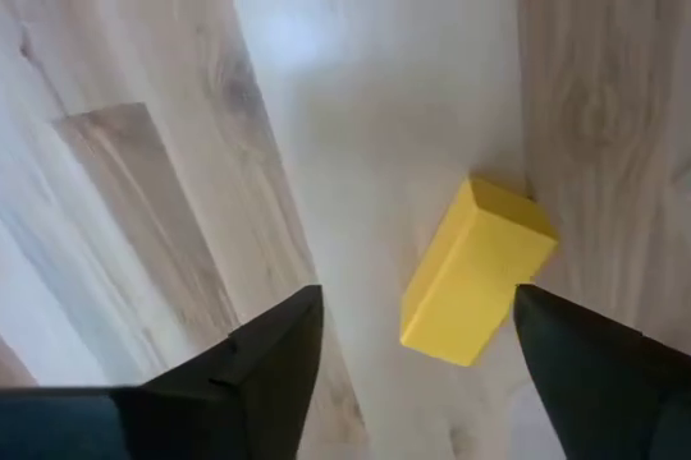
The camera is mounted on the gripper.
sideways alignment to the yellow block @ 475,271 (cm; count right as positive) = +2.0
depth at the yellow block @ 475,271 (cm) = 13.2
